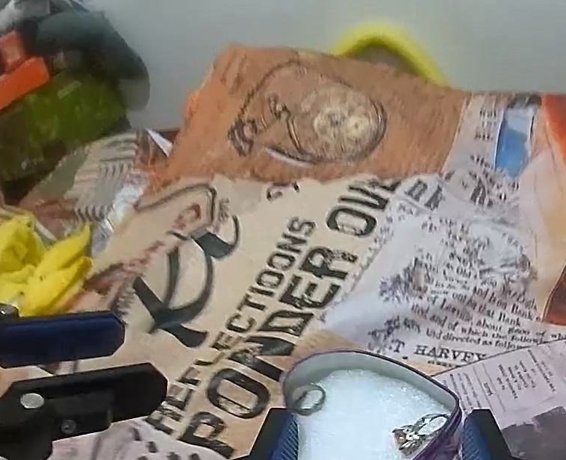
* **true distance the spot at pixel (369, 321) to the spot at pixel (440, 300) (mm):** 51
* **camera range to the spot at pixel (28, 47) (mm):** 1300
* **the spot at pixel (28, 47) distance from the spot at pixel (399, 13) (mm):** 1187
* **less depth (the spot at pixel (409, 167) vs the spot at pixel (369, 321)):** spot at pixel (369, 321)
